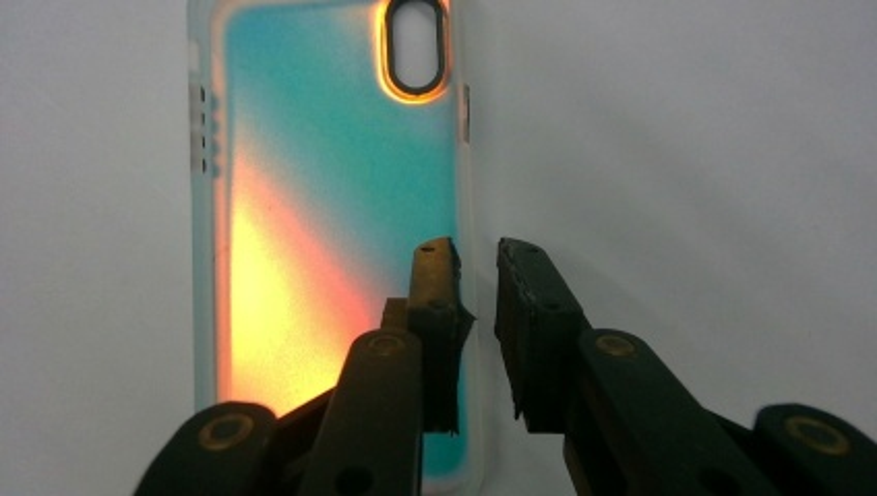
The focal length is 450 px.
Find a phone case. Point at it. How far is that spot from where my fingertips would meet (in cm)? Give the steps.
Where the fingertips would meet: pixel (473, 273), depth ≈ 11.2 cm
Phone case: pixel (329, 176), depth ≈ 12.6 cm
Forward = object depth − fingertip depth = 12.6 − 11.2 = 1.4 cm
Right of the fingertips ≈ -3.9 cm
Down from the fingertips ≈ -2.6 cm
Distance = √(forward² + right² + down²) = √(1.4² + (-3.9)² + (-2.6)²) = 4.9 cm
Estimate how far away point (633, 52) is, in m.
0.127
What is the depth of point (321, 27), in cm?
12.7
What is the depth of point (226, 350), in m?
0.126
